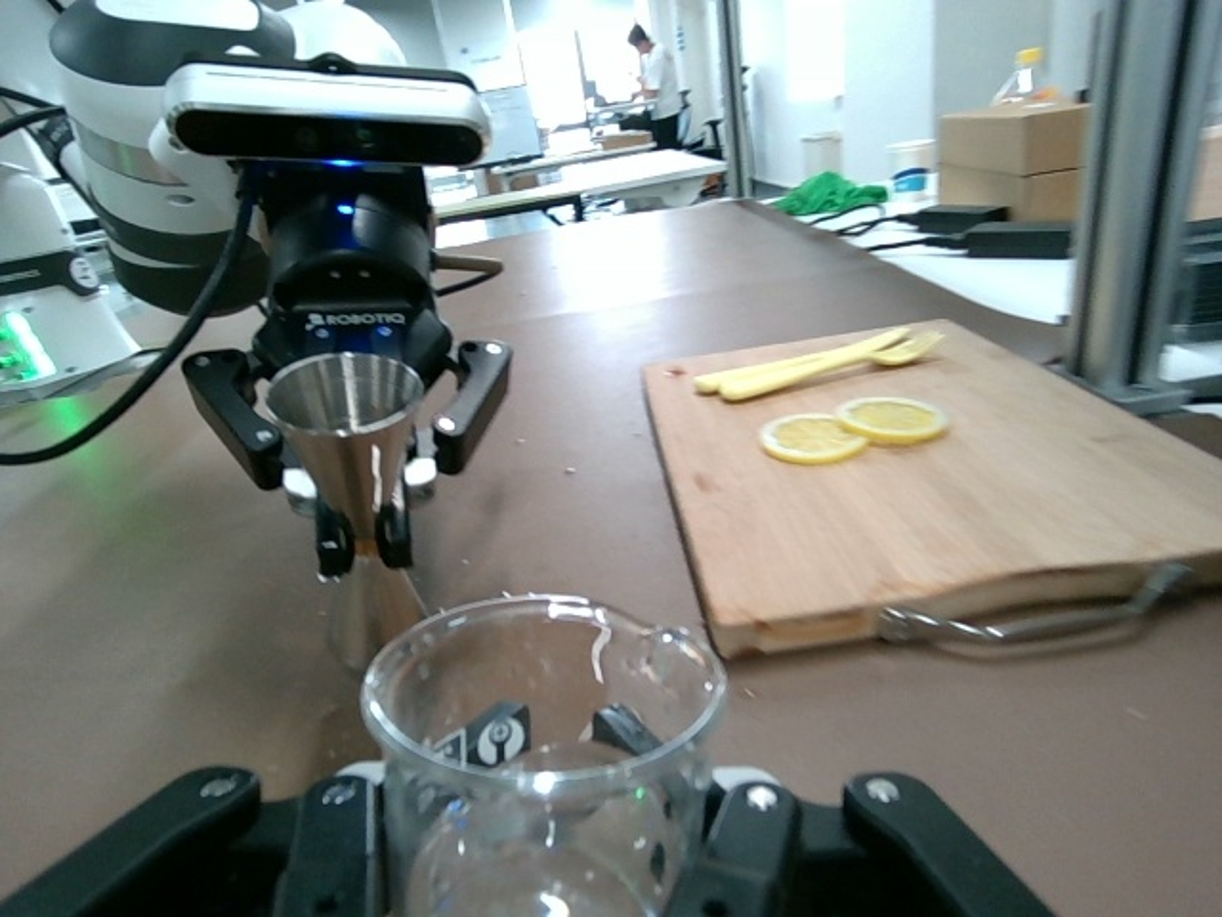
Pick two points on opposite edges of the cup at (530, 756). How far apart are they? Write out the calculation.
Physical size ≈ 5.0 cm
Opposite edges: (384, 756), (705, 756)
Size in pixels = 705 - 384 = 321 px
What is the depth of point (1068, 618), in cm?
27.1
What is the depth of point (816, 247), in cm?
98.2
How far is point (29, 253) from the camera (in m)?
0.856
